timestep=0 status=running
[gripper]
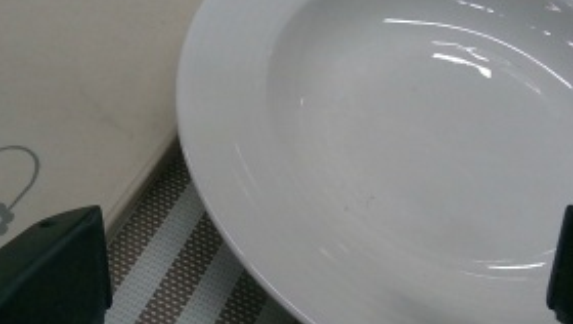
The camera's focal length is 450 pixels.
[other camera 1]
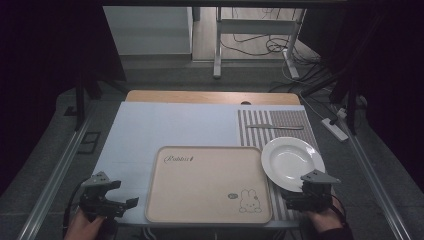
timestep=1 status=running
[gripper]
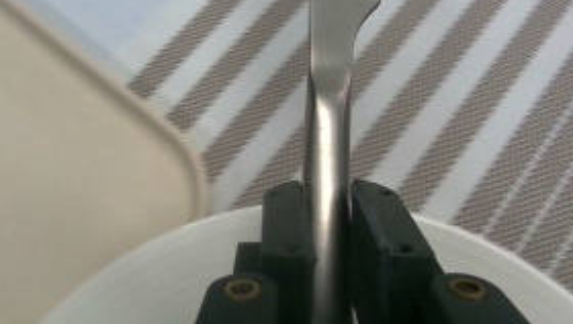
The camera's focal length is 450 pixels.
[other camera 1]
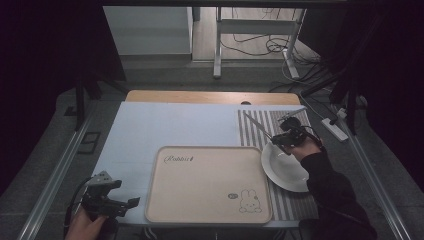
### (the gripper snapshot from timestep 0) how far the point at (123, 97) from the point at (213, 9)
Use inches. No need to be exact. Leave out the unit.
2

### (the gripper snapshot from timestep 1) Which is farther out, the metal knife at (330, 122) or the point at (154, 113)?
point at (154, 113)

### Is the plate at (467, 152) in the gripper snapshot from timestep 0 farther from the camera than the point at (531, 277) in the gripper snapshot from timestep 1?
Yes.

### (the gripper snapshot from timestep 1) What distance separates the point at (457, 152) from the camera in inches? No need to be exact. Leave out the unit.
7

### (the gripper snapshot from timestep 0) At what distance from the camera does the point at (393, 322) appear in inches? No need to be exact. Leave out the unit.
5

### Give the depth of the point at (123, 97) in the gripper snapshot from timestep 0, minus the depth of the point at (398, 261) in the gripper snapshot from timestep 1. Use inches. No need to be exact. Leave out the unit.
4

